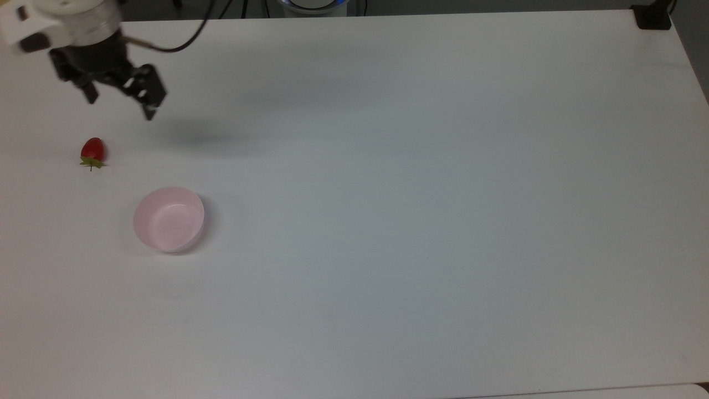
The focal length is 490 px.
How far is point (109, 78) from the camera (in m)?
0.659
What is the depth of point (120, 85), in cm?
67.0
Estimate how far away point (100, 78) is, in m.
0.679
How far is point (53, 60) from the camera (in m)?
0.667
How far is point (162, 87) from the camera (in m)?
0.695
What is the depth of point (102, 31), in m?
0.577
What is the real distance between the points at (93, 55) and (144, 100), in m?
0.104
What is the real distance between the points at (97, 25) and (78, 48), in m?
0.046
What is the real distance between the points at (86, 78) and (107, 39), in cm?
10.1
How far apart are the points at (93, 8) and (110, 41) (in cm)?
5.9
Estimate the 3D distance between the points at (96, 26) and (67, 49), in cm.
6.0
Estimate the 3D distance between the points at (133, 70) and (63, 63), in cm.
10.6
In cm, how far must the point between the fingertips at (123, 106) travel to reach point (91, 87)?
4.9
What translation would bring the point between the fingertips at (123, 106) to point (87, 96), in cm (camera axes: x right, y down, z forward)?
-4.3, -1.1, -2.2
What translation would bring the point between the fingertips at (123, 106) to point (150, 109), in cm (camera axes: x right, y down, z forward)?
5.2, 0.9, -2.6
